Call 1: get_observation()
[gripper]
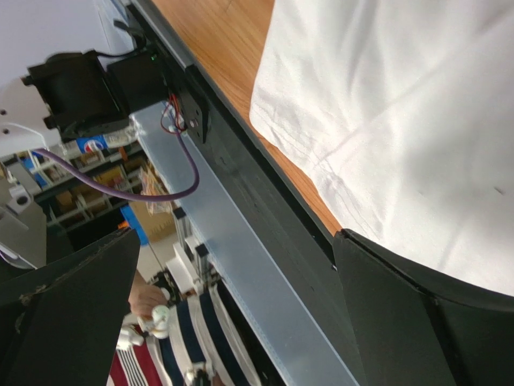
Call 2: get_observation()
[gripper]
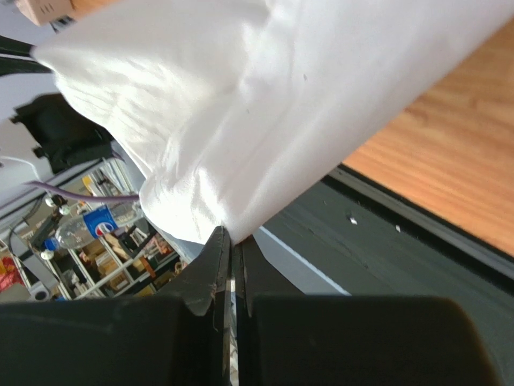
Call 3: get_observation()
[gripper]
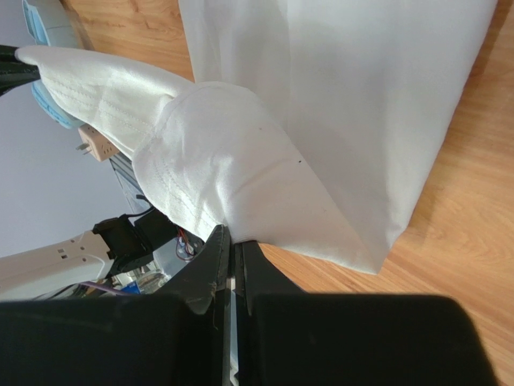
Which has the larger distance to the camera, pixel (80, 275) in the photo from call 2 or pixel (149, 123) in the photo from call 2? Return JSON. {"value": "pixel (80, 275) in the photo from call 2"}
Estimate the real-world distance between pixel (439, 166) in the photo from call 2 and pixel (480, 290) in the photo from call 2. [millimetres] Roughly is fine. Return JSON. {"value_mm": 85}
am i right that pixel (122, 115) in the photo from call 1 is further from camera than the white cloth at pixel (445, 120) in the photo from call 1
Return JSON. {"value": true}
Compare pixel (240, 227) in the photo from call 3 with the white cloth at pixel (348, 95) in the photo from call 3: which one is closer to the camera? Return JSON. {"value": "pixel (240, 227) in the photo from call 3"}
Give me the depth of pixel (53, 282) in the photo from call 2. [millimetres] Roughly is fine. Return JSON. {"value_mm": 825}
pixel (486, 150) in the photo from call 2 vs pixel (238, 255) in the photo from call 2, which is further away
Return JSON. {"value": "pixel (486, 150) in the photo from call 2"}
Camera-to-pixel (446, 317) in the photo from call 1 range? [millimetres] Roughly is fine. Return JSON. {"value_mm": 71}
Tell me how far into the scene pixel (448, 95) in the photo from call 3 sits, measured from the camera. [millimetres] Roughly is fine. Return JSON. {"value_mm": 163}
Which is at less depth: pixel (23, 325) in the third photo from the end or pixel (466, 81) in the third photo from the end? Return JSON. {"value": "pixel (23, 325) in the third photo from the end"}
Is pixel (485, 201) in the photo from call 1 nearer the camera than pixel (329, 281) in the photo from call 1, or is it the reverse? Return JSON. {"value": "pixel (485, 201) in the photo from call 1"}
